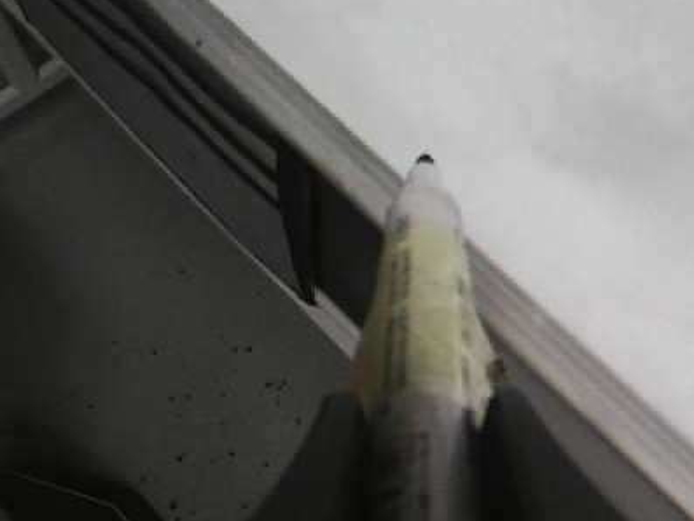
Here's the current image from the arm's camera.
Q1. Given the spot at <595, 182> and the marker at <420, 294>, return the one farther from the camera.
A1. My answer is the spot at <595, 182>.

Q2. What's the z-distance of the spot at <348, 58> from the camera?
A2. That's 296 millimeters.

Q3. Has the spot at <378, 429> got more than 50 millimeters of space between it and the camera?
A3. yes

